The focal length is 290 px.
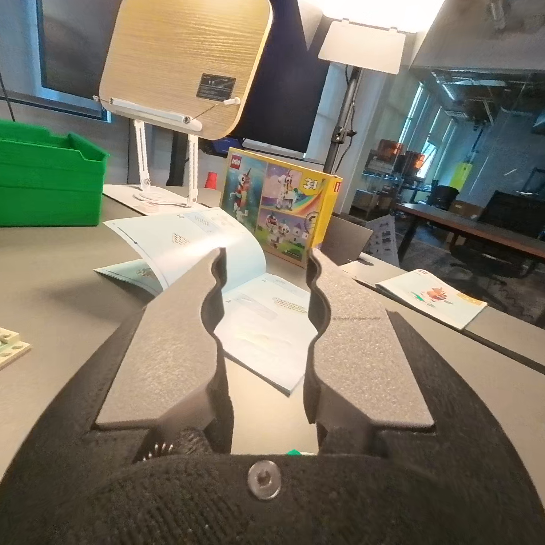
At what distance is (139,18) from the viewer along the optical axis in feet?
1.829

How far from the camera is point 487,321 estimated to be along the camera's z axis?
1.441 ft

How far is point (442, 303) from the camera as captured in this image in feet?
1.519

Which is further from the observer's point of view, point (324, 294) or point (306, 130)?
point (306, 130)

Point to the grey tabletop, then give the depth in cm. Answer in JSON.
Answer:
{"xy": [12, 275], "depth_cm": 27.2}

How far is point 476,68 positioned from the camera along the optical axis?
4039mm

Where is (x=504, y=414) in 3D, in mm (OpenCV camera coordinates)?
(202, 124, 258)

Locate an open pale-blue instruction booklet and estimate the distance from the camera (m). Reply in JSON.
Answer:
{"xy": [258, 309], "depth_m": 0.314}

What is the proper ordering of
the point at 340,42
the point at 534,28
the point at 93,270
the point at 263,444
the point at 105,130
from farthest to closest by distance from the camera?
the point at 534,28 > the point at 105,130 > the point at 340,42 > the point at 93,270 > the point at 263,444

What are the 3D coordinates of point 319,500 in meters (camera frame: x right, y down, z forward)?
(0.008, 0.037, 0.047)

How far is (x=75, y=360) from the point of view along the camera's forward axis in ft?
0.658

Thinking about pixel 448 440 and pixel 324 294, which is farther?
pixel 324 294

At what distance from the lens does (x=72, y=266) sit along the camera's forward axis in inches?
12.15

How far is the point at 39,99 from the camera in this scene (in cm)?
218.2

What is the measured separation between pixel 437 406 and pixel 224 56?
1.915ft

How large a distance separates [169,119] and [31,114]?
250.0 centimetres

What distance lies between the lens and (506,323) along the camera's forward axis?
0.453 meters

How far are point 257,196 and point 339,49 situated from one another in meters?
0.435

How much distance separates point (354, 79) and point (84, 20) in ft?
3.681
